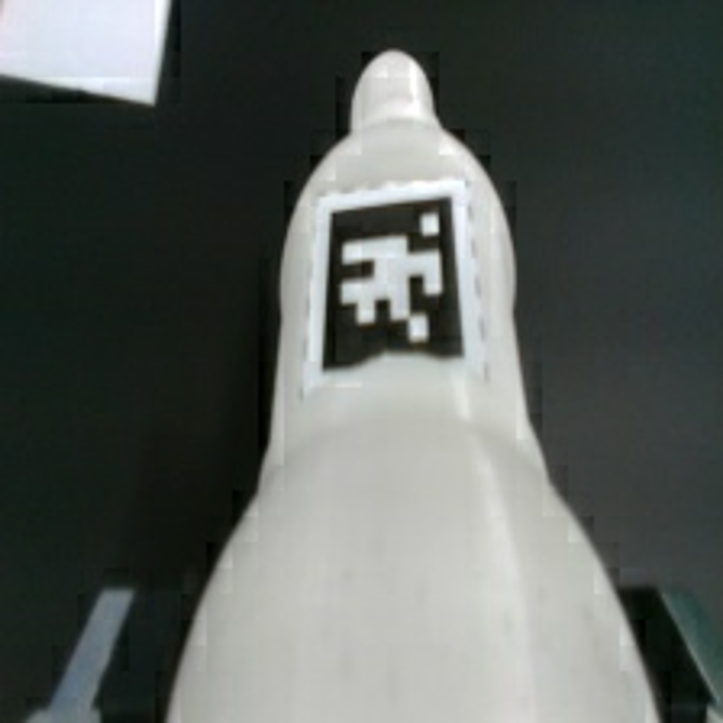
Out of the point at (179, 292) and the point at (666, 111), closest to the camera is the point at (179, 292).
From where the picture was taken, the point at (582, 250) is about 0.163 metres away.
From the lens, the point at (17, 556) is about 0.112 metres away.
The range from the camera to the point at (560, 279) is 0.158 metres.
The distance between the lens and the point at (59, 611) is 0.110 metres.
